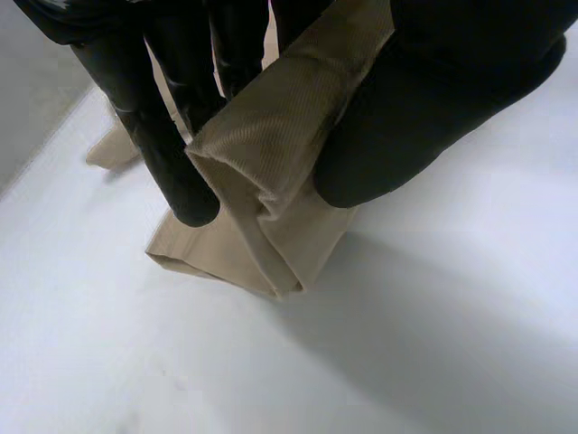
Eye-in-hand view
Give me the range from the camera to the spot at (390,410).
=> 14.9 cm
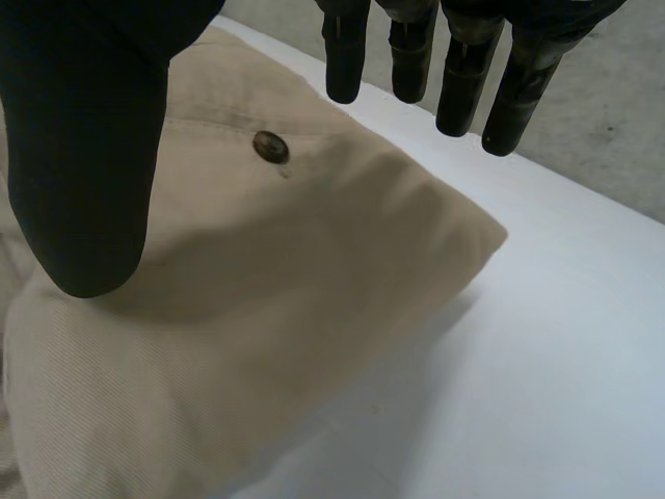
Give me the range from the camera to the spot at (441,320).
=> 24.5 cm
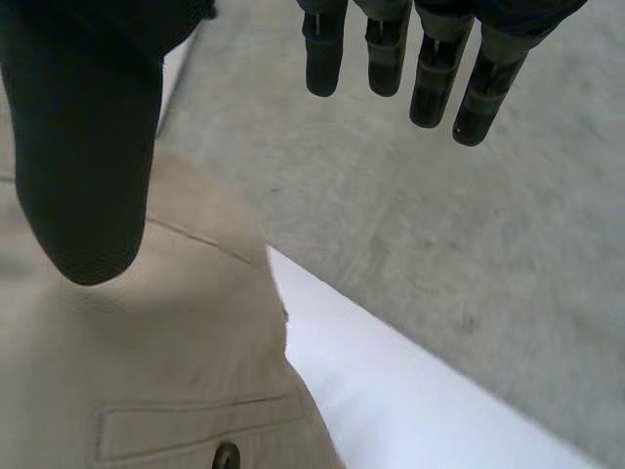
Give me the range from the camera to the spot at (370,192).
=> 66.7 cm
